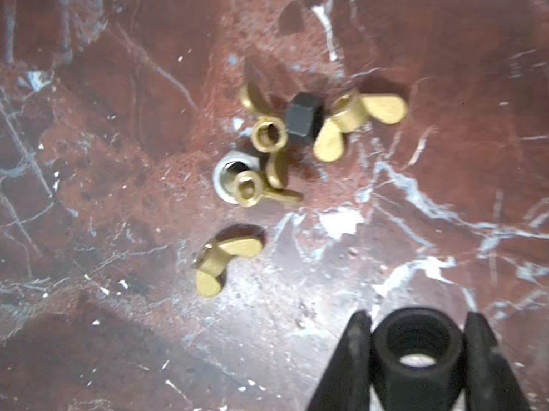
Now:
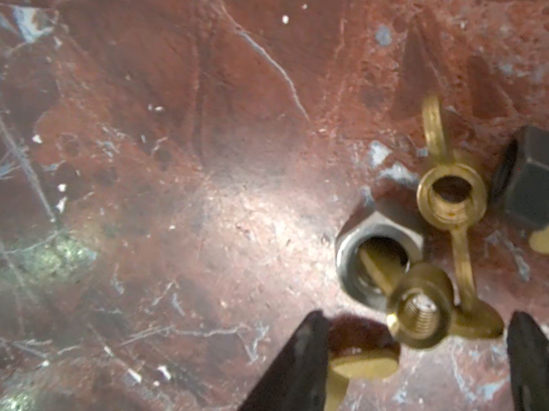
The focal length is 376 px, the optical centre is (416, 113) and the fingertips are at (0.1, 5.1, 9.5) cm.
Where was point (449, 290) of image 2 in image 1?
[265, 178]
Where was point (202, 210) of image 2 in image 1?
[141, 173]
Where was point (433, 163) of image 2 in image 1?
[259, 120]
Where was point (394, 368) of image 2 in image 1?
[260, 247]
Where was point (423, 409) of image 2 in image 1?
[282, 274]
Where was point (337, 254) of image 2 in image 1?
[215, 179]
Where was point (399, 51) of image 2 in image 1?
[241, 67]
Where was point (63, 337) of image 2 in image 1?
[57, 274]
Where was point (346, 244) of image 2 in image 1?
[218, 171]
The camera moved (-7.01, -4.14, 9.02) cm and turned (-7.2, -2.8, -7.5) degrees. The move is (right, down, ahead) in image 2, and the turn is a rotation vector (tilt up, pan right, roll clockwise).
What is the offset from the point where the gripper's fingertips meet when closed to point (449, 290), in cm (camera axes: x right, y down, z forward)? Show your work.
Same point in image 1: (265, 178)
Lens distortion: small
Without the rotation = (265, 178) rotated by (7.2, 2.8, 7.5) degrees = (283, 111)
Parallax in y = 111 - 290 = -179 px
Pixels from centre = 111 - 113 = -2 px
Depth = (focal length · move down - pixels from centre · move ahead) / parallax = (376 · (-4.14) - (-2) · 9.02) / (-179) = (-1556.64 - (-18.04)) / (-179) = -1538.6 / (-179) = 8.6 cm
Right of the camera ≈ 0.8 cm
Down from the camera ≈ 3.8 cm
Offset = (right, down, depth) - fingertips = (0.8, 3.8, 8.6) - (0.1, 5.1, 9.5) = (0.7, -1.3, -0.9) cm
Would closing now pinch that exact spot? maybe
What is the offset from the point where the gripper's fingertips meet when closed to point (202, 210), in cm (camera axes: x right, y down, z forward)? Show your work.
Same point in image 1: (141, 173)
Lens distortion: small
Without the rotation = (141, 173) rotated by (7.2, 2.8, 7.5) degrees = (168, 91)
Parallax in y = 91 - 210 = -119 px
Pixels from centre = 91 - 113 = -22 px
Depth = (focal length · move down - pixels from centre · move ahead) / parallax = (376 · (-4.14) - (-22) · 9.02) / (-119) = (-1556.64 - (-198.44)) / (-119) = -1358.2 / (-119) = 11.4 cm
Right of the camera ≈ -6.5 cm
Down from the camera ≈ 2.7 cm
Offset = (right, down, depth) - fingertips = (-6.5, 2.7, 11.4) - (0.1, 5.1, 9.5) = (-6.6, -2.4, 1.9) cm
Would closing now pinch that exact spot? no
